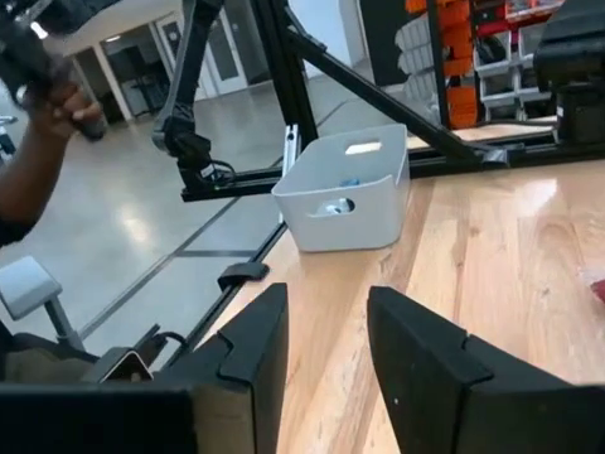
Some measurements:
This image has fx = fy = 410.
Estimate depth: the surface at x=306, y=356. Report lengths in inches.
13.4 in.

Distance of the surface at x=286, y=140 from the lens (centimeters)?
61.2 cm.

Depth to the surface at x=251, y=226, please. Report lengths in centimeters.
276.1 cm.

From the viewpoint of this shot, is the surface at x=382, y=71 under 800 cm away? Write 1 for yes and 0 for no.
1

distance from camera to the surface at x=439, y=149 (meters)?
0.572 m.

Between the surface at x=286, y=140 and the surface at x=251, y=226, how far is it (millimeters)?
2177 mm.

